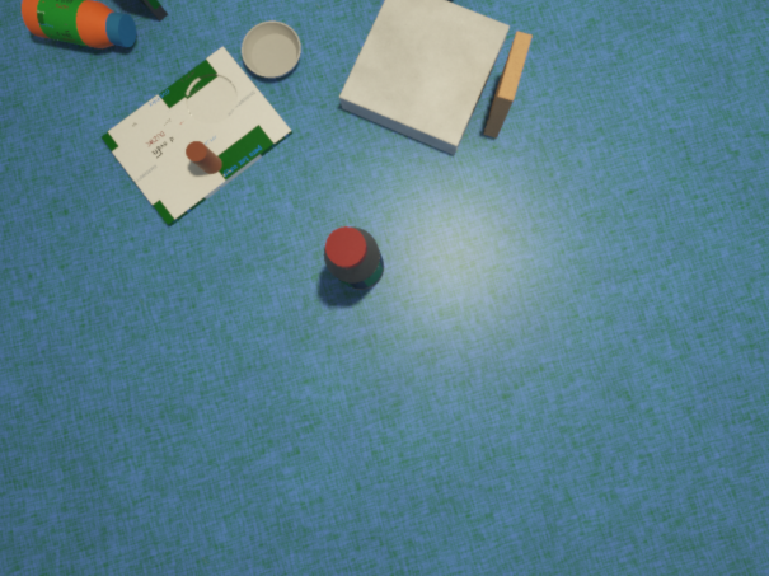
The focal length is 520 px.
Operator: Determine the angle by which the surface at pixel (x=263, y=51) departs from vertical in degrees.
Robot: 90°
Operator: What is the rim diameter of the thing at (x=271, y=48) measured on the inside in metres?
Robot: 0.056 metres
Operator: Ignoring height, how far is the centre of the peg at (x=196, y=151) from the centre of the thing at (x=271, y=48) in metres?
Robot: 0.130 metres
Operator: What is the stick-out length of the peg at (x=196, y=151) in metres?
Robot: 0.038 metres
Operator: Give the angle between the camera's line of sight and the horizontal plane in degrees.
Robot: 84°
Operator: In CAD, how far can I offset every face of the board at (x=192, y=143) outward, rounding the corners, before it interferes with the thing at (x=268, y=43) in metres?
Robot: 0.008 metres
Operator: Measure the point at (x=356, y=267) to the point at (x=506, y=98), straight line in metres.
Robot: 0.191 metres
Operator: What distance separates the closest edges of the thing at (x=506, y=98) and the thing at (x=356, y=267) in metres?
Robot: 0.158 metres
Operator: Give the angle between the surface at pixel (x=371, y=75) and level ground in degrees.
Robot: 0°
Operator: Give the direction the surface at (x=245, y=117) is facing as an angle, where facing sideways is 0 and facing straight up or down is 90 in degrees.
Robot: 90°
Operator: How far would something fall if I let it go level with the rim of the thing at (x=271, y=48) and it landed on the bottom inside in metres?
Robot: 0.011 metres
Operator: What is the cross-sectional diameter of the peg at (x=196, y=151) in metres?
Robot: 0.020 metres
